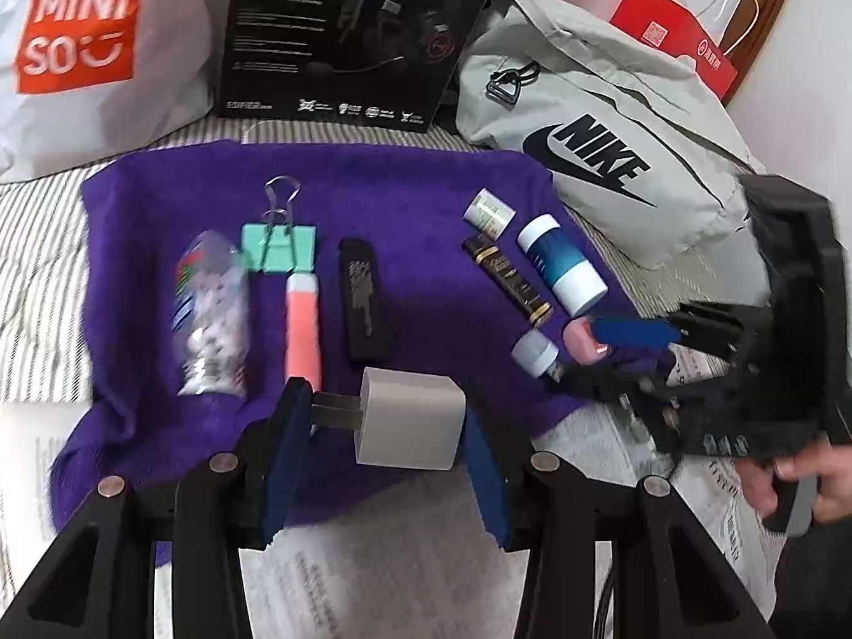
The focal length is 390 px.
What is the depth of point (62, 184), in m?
0.21
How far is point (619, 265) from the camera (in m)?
0.35
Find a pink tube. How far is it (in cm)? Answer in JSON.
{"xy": [303, 323], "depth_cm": 19.4}
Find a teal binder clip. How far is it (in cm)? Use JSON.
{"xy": [280, 244], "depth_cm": 21.6}
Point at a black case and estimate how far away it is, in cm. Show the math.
Location: (364, 304)
Edge pixels: (342, 304), (382, 299)
Span in the image = sqrt((382 - 342)^2 + (304 - 299)^2) = 40 px
Physical span: about 2.2 cm
Distance from the camera = focal length * physical span / span in the image = 390 * 2.2 / 40 = 21.5 cm
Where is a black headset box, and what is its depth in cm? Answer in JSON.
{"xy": [357, 18], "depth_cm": 26.0}
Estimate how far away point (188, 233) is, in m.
0.22
